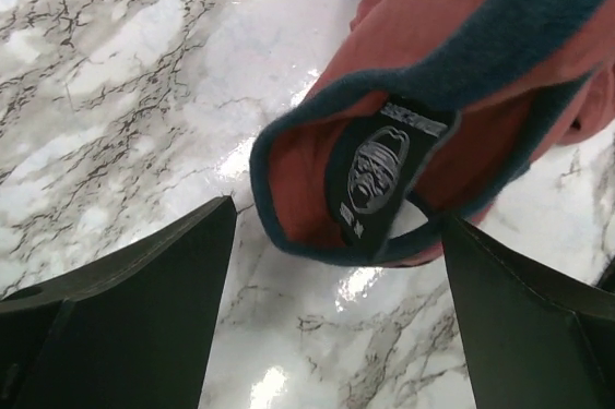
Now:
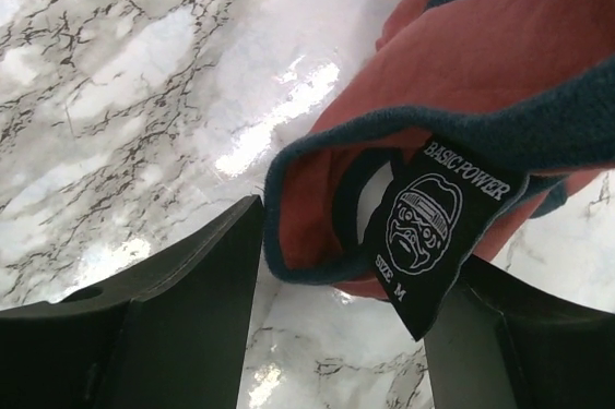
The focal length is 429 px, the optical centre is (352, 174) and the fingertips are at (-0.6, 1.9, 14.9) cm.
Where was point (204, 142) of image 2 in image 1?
[193, 115]
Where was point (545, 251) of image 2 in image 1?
[518, 219]
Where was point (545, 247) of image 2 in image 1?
[518, 215]
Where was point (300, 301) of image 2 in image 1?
[284, 261]
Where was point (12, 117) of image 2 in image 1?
[17, 92]
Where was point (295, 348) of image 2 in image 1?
[278, 305]
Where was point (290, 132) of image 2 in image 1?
[273, 106]
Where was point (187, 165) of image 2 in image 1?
[177, 136]
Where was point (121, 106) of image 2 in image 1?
[117, 83]
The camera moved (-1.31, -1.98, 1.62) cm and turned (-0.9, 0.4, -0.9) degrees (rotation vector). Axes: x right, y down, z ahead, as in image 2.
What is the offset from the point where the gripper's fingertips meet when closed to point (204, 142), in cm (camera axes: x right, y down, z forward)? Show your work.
In image 1: (193, 115)
Lens distortion: small
With the camera's turn undone = (193, 115) rotated by (0.9, -0.4, 0.9) degrees = (190, 105)
Parallax in y = 105 - 142 = -37 px
Pixels from centre = 105 - 174 = -69 px
Depth = (focal length × move down - pixels from centre × move ahead) / parallax = (429 × (-1.98) - (-69) × 1.62) / (-37) = (-849.42 - (-111.78)) / (-37) = -737.64 / (-37) = 19.9 cm
Right of the camera = (x - centre x) × depth / focal length = (204 - 352) × 19.9 / 429 = -6.9 cm
Down from the camera = (y - centre y) × depth / focal length = (142 - 174) × 19.9 / 429 = -1.5 cm
From the fingertips = (right, down, depth) - fingertips = (-6.9, -1.5, 19.9) - (-0.6, 1.9, 14.9) = (-6.3, -3.4, 5.0) cm
If I closed now, would that point be between the fingertips? no
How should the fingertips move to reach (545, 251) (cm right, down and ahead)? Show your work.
In image 1: (518, 219)
Lens distortion: small
With the camera's turn undone = (518, 219) rotated by (0.9, -0.4, 0.9) degrees = (514, 215)
Parallax in y = 215 - 251 = -36 px
Pixels from centre = 215 - 174 = 41 px
Depth = (focal length × move down - pixels from centre × move ahead) / parallax = (429 × (-1.98) - 41 × 1.62) / (-36) = (-849.42 - 66.42) / (-36) = -915.84 / (-36) = 25.4 cm
Right of the camera = (x - centre x) × depth / focal length = (545 - 352) × 25.4 / 429 = 11.4 cm
Down from the camera = (y - centre y) × depth / focal length = (251 - 174) × 25.4 / 429 = 4.6 cm
From the fingertips = (right, down, depth) - fingertips = (11.4, 4.6, 25.4) - (-0.6, 1.9, 14.9) = (12.0, 2.7, 10.5) cm
If I closed now, would that point be between the fingertips? no
